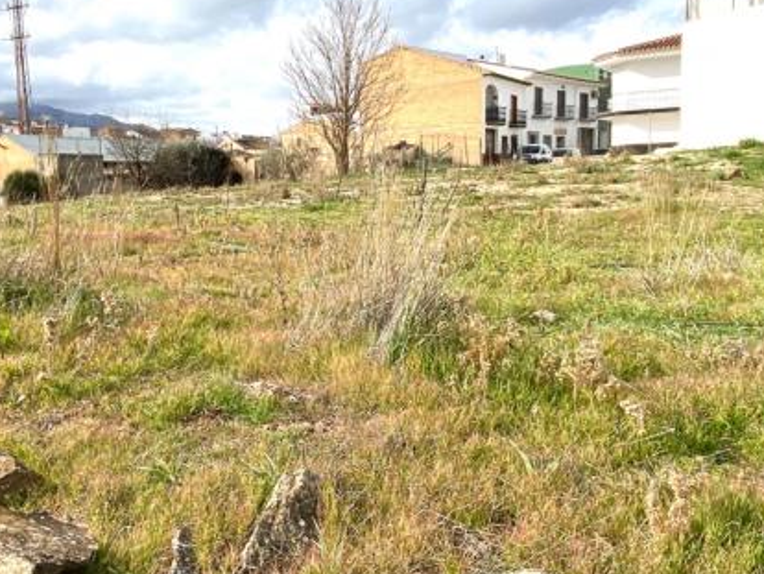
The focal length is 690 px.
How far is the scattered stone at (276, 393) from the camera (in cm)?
290.8
